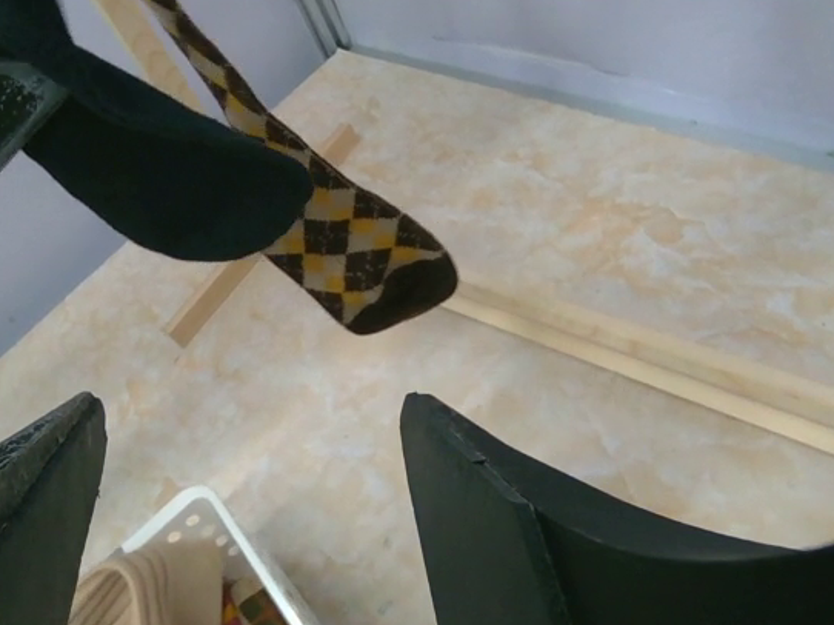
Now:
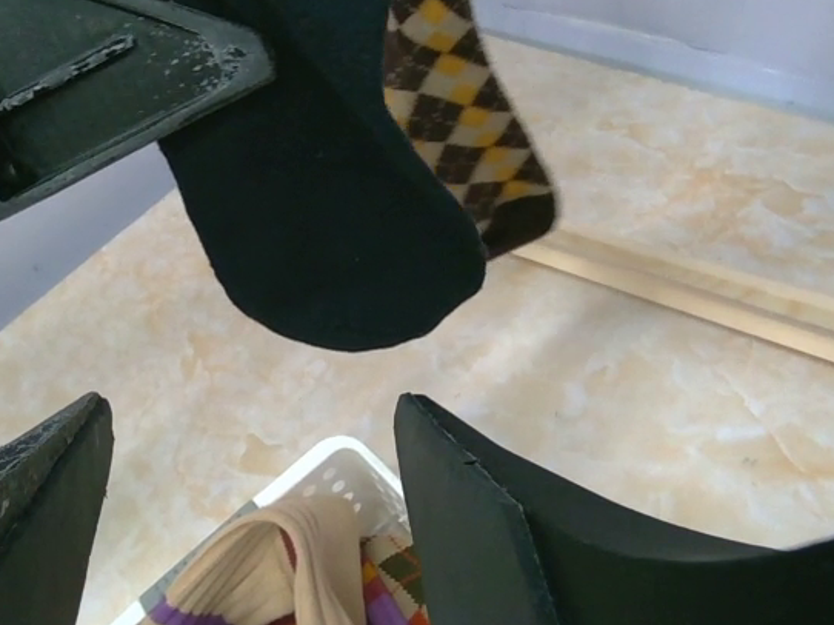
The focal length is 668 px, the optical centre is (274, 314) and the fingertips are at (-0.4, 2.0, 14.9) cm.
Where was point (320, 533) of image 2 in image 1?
[168, 580]
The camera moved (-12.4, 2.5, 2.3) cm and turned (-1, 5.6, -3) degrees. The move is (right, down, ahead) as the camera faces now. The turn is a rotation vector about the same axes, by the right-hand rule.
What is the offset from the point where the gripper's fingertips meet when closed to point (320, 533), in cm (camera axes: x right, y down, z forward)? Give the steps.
Same point in image 1: (168, 580)
Lens distortion: small
Corrected for the turn = (168, 580) rotated by (1, -5.6, 3) degrees = (87, 564)
Disparity in x = 87 − 320 = -233 px
Pixels from centre = 87 − 274 = -187 px
Depth = (focal length × move right − pixels from centre × move ahead) / disparity = (668 × (-12.4) − (-187) × 2.3) / (-233) = (-8283.2 − (-430.1)) / (-233) = -7853.1 / (-233) = 33.7 cm
Right of the camera = (x − centre x) × depth / focal length = (320 − 274) × 33.7 / 668 = 2.3 cm
Down from the camera = (y − centre y) × depth / focal length = (533 − 314) × 33.7 / 668 = 11.0 cm
Offset = (right, down, depth) − fingertips = (2.3, 11.0, 33.7) − (-0.4, 2.0, 14.9) = (2.7, 9.0, 18.8) cm
Would closing now pinch that exact spot? no
